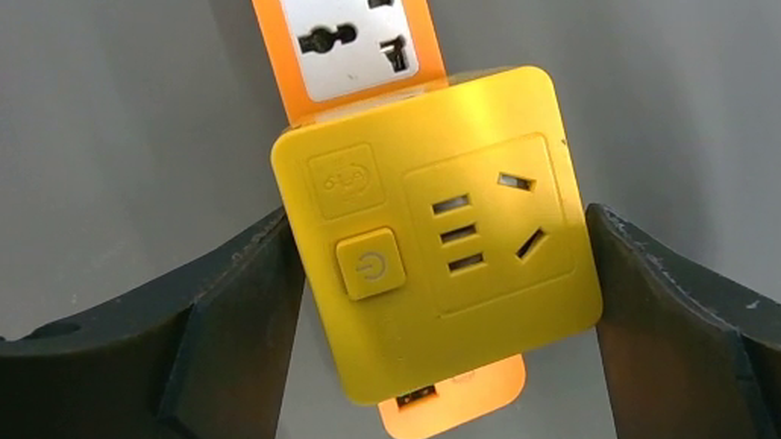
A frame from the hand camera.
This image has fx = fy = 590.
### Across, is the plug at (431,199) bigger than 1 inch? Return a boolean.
true

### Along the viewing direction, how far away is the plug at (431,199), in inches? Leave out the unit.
4.6

